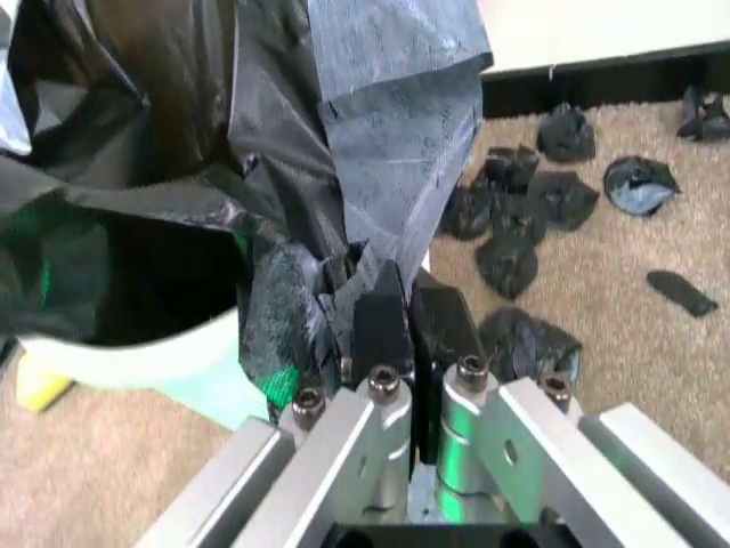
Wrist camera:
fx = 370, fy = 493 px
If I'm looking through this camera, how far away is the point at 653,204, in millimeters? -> 396 millimeters
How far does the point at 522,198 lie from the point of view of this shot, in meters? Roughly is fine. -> 0.44 meters
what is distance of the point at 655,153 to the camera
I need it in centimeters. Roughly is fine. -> 43 centimeters
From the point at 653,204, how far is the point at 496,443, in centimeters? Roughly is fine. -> 43 centimeters
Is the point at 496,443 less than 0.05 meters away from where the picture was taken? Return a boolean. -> False
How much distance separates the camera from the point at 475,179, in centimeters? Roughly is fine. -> 47 centimeters
